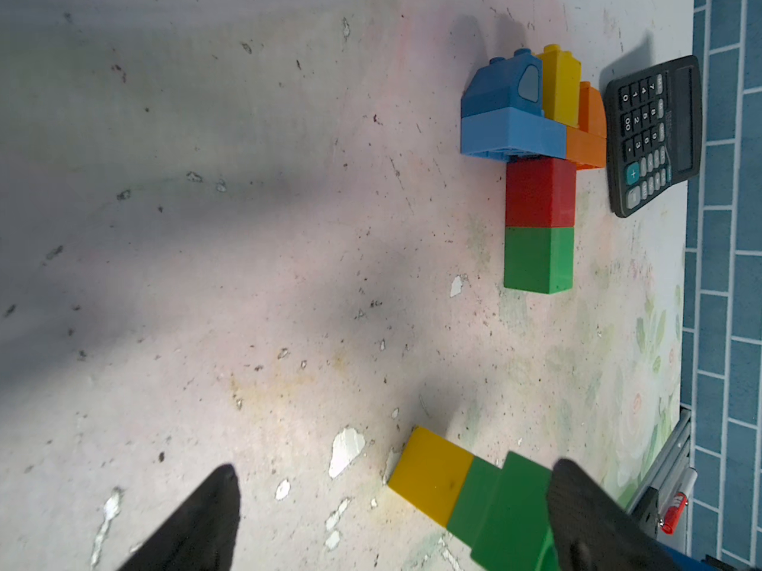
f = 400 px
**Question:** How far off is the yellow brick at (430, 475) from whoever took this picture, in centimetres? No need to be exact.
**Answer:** About 19 centimetres.

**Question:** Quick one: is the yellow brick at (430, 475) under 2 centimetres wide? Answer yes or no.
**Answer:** no

